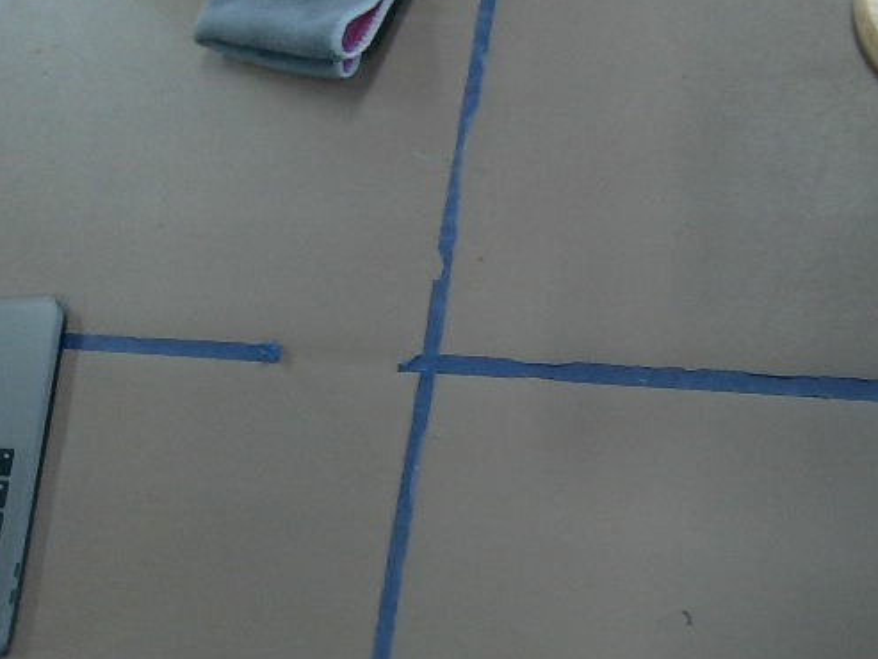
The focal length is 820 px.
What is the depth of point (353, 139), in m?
0.470
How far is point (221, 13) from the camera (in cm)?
48.8
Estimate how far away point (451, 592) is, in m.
0.396
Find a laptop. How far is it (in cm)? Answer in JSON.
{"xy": [15, 333], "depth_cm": 50.7}
